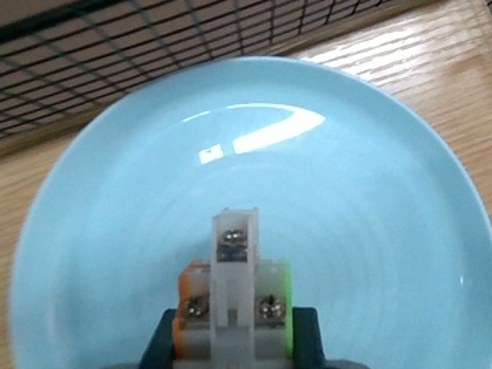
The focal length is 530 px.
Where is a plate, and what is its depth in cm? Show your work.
Location: (366, 198)
Opposite edges: (22, 229), (491, 230)
Span in the image = √((491 − 22)² + (230 − 229)²) = 469 px
True span ≈ 17.6 cm
Depth = focal length × true span ÷ span in the image = 530 × 17.6 ÷ 469 = 19.9 cm
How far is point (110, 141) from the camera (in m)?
0.206
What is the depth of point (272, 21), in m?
0.200
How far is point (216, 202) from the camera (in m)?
0.216
